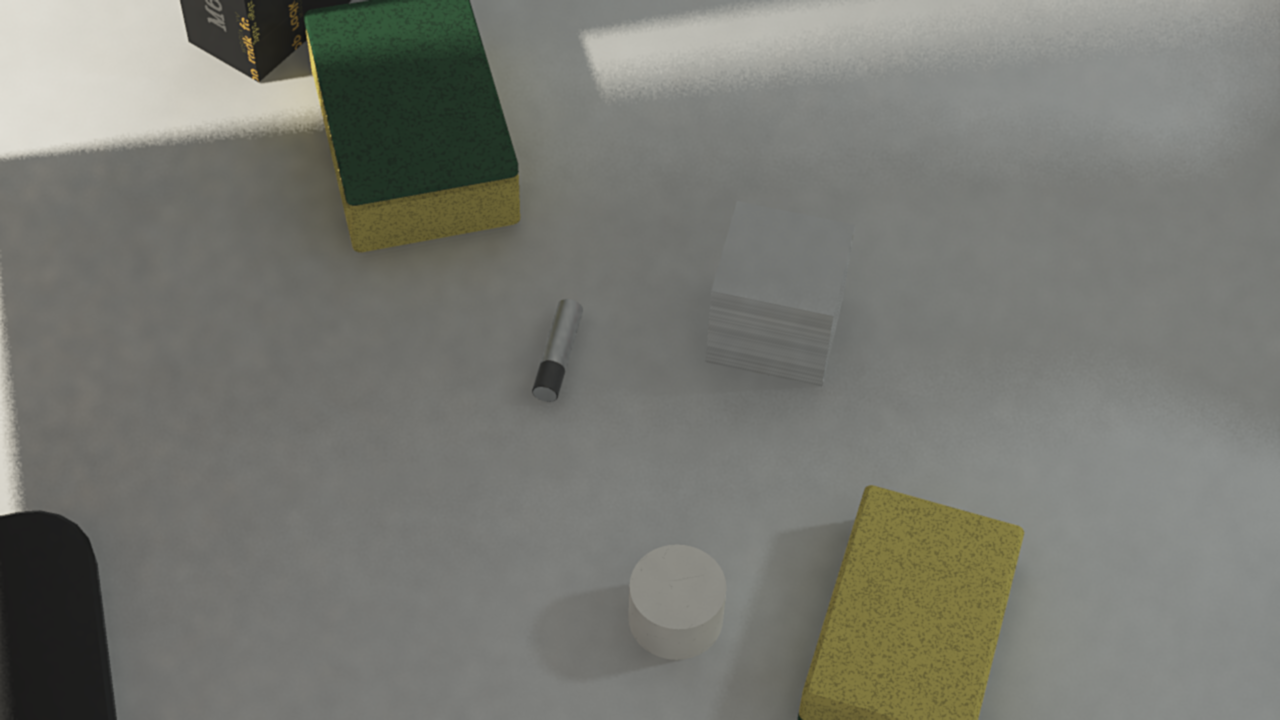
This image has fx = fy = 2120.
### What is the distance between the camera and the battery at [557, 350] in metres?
About 0.828m.

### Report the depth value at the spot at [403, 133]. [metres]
About 0.858m.

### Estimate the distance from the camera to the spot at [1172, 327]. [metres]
About 0.855m.

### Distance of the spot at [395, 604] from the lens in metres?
About 0.772m.

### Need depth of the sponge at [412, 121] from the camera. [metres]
About 0.862m.

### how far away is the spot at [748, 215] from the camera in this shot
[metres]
About 0.824m.

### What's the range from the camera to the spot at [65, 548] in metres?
About 0.771m.

